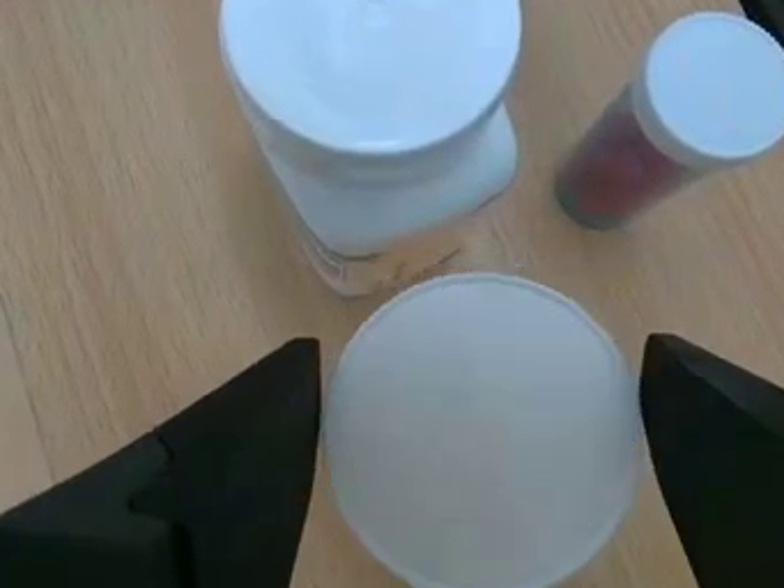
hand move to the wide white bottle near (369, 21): Left: 1.7 centimetres / up: 4.9 centimetres / forward: 0.4 centimetres
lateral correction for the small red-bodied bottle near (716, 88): Right
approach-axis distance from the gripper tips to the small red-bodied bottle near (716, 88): 3.2 centimetres
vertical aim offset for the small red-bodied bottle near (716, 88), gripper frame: Up: 3.6 centimetres
